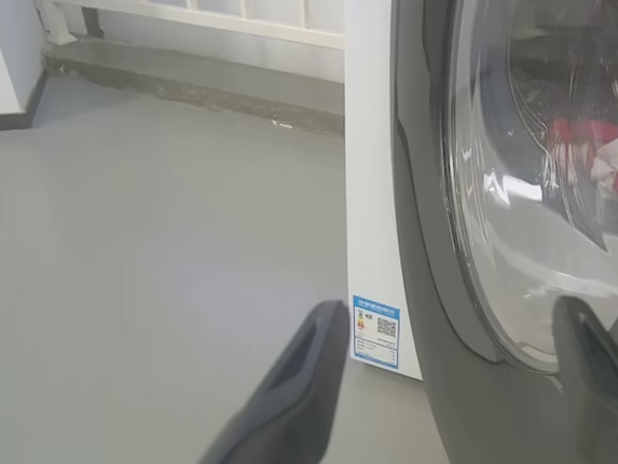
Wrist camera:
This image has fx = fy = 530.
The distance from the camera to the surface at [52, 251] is 111 cm.
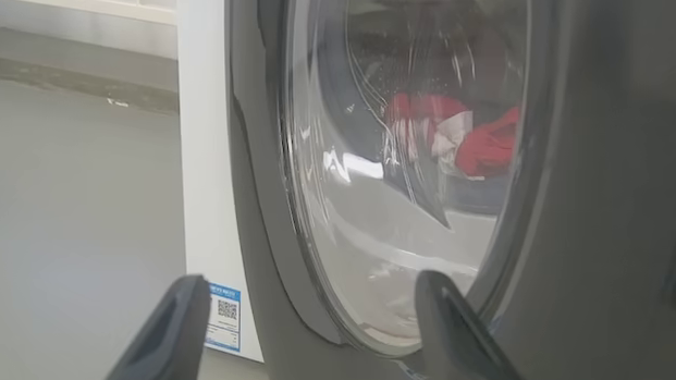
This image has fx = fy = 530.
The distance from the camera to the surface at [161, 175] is 119 cm.
